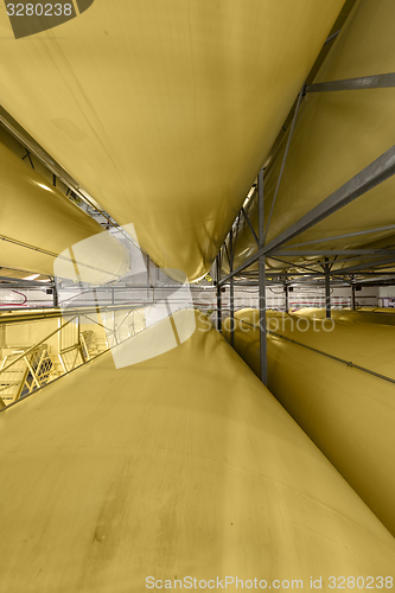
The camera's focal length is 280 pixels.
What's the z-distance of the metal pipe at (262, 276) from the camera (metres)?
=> Roughly 3.28 m.
